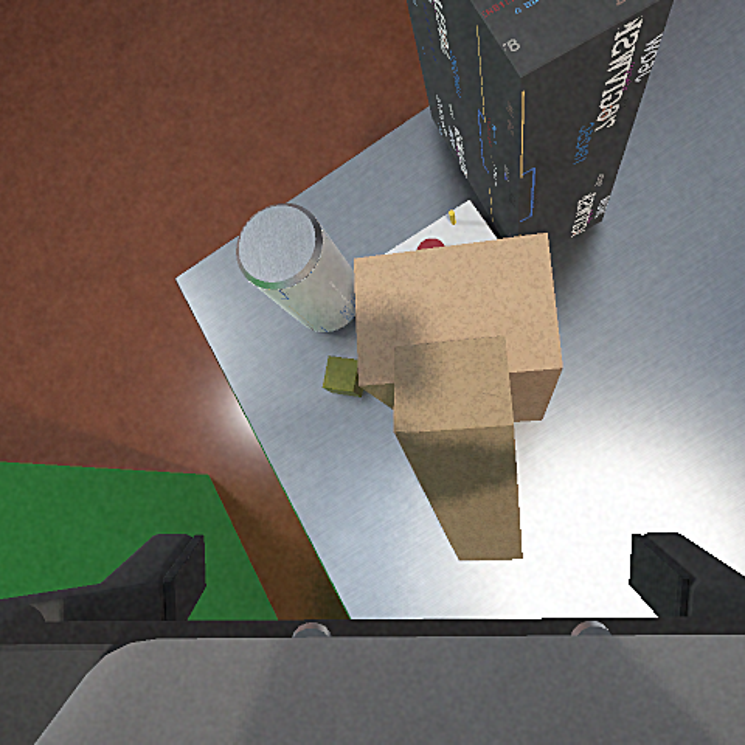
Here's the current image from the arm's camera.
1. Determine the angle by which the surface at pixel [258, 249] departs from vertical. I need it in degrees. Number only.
90
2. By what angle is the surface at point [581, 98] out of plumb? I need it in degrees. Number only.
0
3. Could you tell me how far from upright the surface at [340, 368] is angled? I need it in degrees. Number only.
90
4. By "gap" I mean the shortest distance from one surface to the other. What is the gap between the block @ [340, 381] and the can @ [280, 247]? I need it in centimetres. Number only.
2.8
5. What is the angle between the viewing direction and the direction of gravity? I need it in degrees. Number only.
18
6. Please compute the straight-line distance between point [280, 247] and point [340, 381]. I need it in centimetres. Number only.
12.4
